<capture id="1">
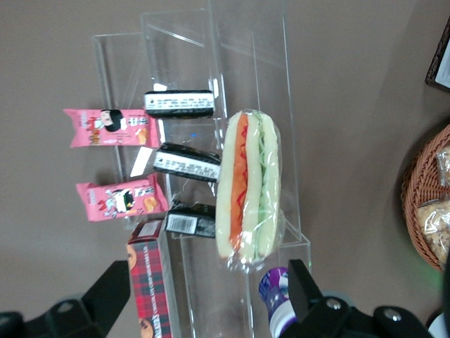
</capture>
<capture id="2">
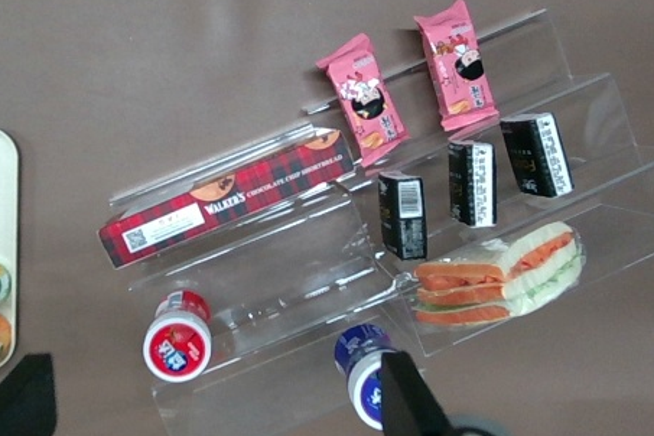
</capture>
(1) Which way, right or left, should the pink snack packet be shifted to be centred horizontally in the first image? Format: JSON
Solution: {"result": "right"}
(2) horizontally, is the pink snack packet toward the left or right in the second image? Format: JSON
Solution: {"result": "right"}
